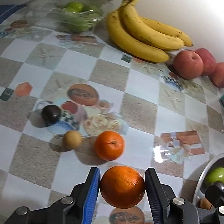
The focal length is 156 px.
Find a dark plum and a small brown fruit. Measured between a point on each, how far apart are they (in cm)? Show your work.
Dark plum: at (51, 114), depth ≈ 19.6 cm
Small brown fruit: at (73, 139), depth ≈ 19.4 cm
Gap across the image ≈ 4.7 cm
Depth gap = 19.6 − 19.4 = 0.2 cm
Distance = √(gap across the image² + depth gap²) = √(4.7² + 0.2²) = 4.7 cm
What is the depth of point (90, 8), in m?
0.302
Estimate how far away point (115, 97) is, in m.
0.261
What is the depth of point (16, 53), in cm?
23.1
